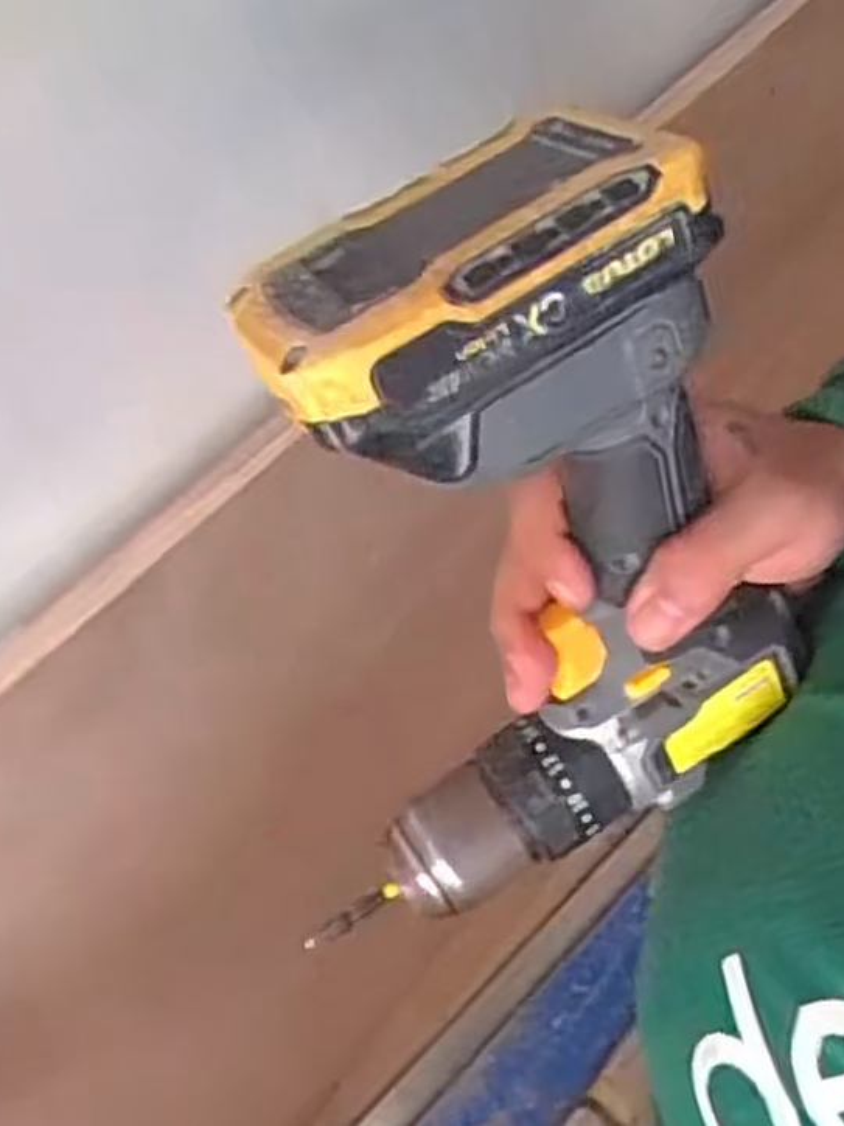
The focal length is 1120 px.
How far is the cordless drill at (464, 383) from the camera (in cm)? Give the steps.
Edge pixels: (432, 171), (564, 857)
Real span ≈ 20.8 cm
Span in the image = √((564 − 432)² + (857 − 171)²) = 699 px
Distance from the camera = focal length × real span ÷ span in the image = 1120 × 20.8 ÷ 699 = 33.3 cm
